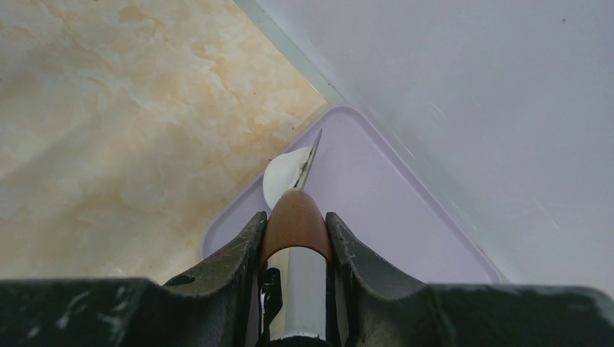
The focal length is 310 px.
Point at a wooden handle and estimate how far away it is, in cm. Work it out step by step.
Pixel: (295, 225)
Endpoints: (266, 229), (325, 224)
Apparent span = √((325 - 266)² + (229 - 224)²) = 59 px
True span ≈ 2.3 cm
Distance from the camera = focal length × true span / apparent span = 310 × 2.3 / 59 = 12.1 cm
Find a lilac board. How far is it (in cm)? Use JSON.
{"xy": [363, 186], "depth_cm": 32.7}
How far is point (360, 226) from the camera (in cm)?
31.6
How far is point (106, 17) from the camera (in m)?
0.260
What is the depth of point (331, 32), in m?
0.315
